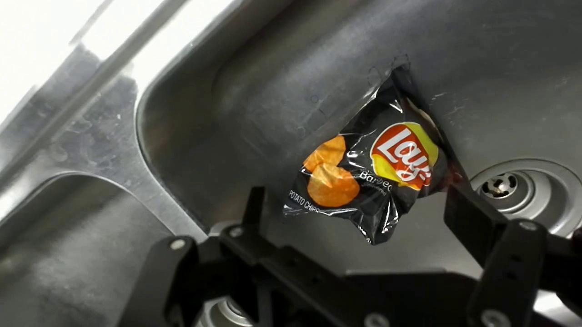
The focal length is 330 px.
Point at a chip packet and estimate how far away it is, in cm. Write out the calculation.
Position in the image: (370, 161)
Opposite edges: (338, 134), (412, 207)
Apparent span = √((412 − 338)² + (207 − 134)²) = 104 px
True span ≈ 8.8 cm
Distance = focal length × true span / apparent span = 330 × 8.8 / 104 = 27.9 cm
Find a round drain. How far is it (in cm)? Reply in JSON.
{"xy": [530, 195], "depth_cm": 34.0}
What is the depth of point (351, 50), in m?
0.276
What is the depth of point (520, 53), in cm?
25.8
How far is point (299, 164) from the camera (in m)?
0.329
